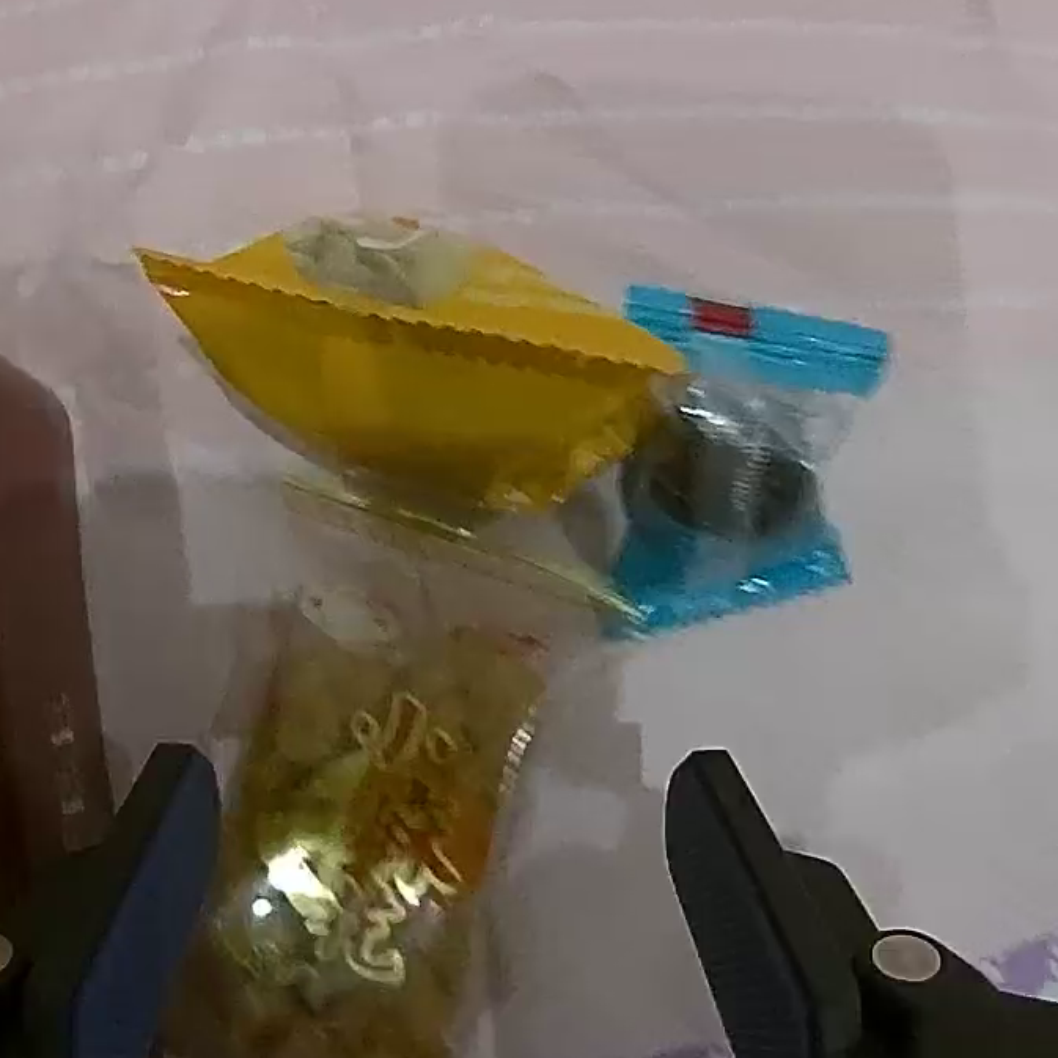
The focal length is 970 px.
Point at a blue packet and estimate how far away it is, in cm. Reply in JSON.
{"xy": [727, 508], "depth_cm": 14.3}
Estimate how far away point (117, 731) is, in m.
0.141
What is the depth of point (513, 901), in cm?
14.0
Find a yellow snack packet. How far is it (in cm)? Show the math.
Location: (412, 352)
Endpoints: (349, 472), (441, 231)
Size in pixels = √((441 − 349)² + (472 − 231)²) = 258 px
True size ≈ 3.5 cm
Depth = focal length × true size / size in pixels = 970 × 3.5 / 258 = 13.2 cm
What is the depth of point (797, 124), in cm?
15.1
